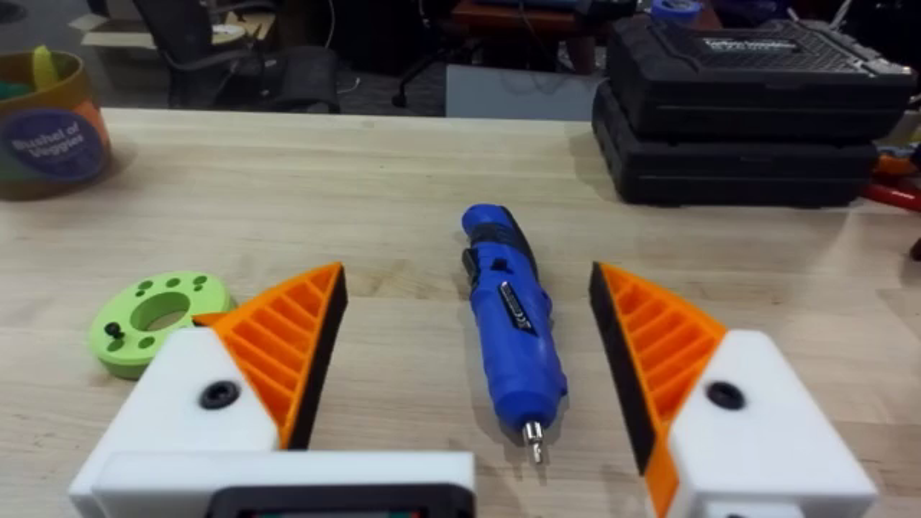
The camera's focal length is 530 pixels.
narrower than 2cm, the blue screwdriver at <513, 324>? nope
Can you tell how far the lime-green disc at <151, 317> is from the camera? approximately 37.8cm
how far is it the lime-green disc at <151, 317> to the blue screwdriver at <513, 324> approximately 26.0cm
